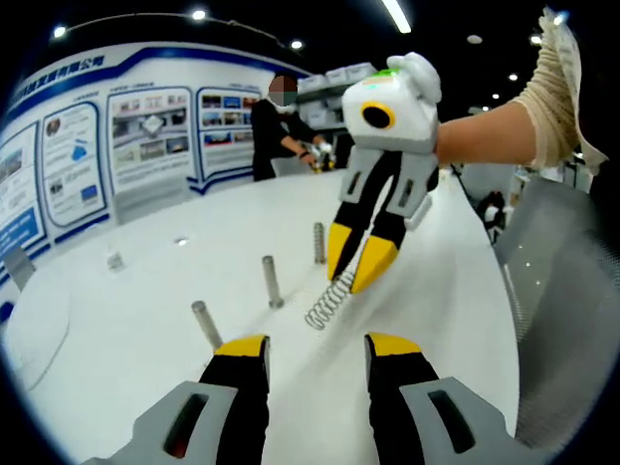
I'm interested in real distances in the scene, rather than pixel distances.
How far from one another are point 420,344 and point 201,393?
0.172 m

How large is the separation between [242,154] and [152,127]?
1.183 meters

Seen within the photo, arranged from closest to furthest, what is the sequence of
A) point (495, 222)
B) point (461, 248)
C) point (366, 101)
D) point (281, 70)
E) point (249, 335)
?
point (366, 101) → point (249, 335) → point (461, 248) → point (495, 222) → point (281, 70)

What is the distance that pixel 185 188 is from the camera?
954 mm

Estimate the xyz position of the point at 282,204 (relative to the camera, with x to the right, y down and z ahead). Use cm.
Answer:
(-8.6, -8.6, 64.5)

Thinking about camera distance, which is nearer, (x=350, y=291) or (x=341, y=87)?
(x=350, y=291)

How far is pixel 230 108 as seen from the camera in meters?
2.083

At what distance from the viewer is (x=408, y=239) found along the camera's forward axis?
1.148 feet

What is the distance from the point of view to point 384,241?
14.8 cm

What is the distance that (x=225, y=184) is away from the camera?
2296 mm

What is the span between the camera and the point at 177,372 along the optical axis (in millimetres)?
127

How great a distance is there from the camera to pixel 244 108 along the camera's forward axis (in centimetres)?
223.3

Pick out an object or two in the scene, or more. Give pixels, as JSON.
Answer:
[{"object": "spring", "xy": [328, 303]}]

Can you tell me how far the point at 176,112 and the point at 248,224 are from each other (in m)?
2.040

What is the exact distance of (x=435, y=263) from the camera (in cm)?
26.7

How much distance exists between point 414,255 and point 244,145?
2569 mm

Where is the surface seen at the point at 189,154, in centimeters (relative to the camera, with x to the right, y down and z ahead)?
(-126.2, -81.9, 184.8)
